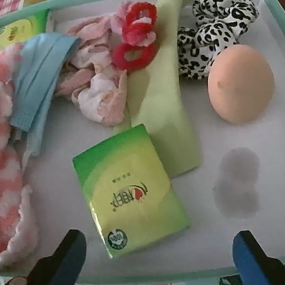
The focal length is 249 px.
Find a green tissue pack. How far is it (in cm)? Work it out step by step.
Position in the image: (130, 195)
Endpoints: (103, 140), (152, 243)
Size in the image = sqrt((152 - 103)^2 + (243 - 140)^2) = 114 px
True size ≈ 6.1 cm
Depth = focal length * true size / size in the image = 249 * 6.1 / 114 = 13.3 cm
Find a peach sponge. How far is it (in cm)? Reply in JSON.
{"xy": [239, 86], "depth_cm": 13.3}
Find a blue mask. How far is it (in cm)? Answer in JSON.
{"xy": [39, 76], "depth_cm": 14.3}
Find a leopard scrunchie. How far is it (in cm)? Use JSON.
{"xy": [213, 23], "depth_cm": 14.0}
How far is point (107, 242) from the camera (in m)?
0.122
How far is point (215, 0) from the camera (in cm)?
15.6
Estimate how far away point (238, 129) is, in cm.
15.9
